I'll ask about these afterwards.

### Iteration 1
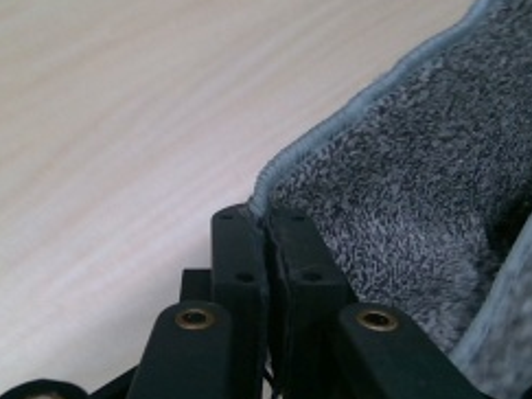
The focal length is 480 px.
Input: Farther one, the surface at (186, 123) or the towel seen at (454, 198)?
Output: the surface at (186, 123)
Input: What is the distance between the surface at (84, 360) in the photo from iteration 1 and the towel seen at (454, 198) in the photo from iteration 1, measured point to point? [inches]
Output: 6.7 inches
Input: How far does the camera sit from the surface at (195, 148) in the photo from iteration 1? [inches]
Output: 10.1 inches

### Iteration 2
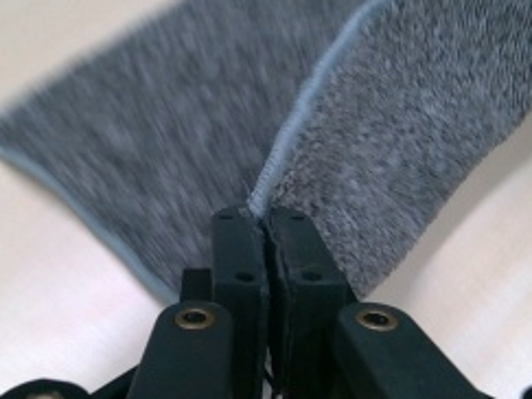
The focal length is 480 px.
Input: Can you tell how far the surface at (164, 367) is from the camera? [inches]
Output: 2.5 inches
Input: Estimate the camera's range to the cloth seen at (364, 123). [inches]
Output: 7.1 inches
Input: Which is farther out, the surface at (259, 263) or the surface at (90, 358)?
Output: the surface at (90, 358)
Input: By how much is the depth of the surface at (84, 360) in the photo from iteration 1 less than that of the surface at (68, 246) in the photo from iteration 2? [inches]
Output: 1.4 inches
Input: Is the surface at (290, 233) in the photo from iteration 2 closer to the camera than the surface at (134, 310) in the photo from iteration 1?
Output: yes
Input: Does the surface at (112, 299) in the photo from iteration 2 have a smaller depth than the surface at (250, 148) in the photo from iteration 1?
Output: yes
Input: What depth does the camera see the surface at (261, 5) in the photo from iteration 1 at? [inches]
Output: 13.1 inches
